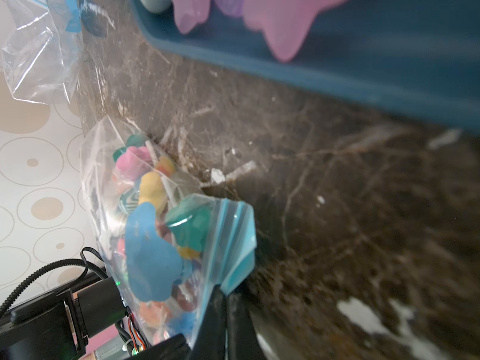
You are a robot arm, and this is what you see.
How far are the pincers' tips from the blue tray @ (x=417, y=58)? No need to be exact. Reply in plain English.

The straight-line distance between the gripper tips and the blue tray is 10 cm.

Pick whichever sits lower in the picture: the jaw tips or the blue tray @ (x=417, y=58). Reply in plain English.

In the picture, the jaw tips appear lower than the blue tray @ (x=417, y=58).

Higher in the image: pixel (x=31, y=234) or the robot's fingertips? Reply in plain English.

Pixel (x=31, y=234) is higher in the image.

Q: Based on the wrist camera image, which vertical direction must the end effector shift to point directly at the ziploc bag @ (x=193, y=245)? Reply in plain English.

In the wrist camera frame, the gripper points at the ziploc bag @ (x=193, y=245) by going up.

